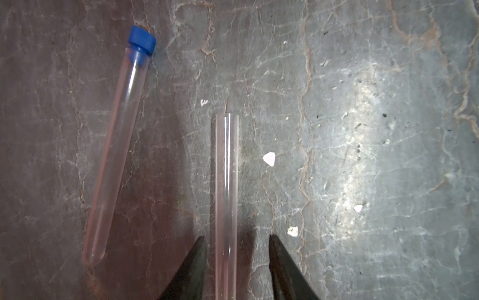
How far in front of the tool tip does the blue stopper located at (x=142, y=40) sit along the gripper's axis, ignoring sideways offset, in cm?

Around 7.1cm forward.

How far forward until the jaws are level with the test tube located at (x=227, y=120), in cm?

5.2cm forward.

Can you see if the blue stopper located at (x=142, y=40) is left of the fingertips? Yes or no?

Yes

